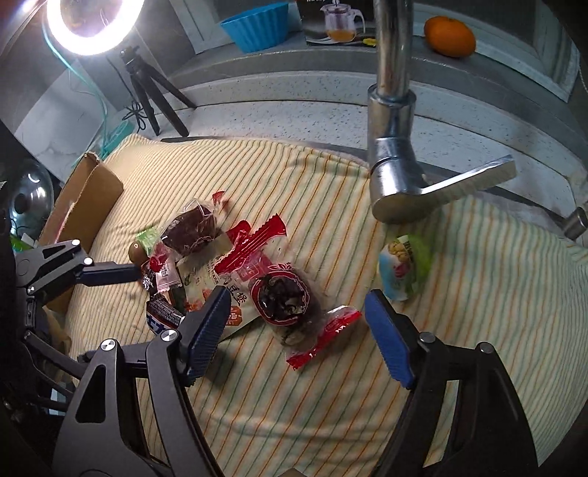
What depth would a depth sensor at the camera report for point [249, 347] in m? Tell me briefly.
That's 0.141m.
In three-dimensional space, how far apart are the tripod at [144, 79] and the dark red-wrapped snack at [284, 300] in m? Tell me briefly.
~0.390m
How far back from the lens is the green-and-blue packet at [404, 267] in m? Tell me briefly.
Around 0.126m.
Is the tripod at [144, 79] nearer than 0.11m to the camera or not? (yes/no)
no
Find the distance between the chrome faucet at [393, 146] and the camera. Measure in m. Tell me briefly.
Around 0.141m.
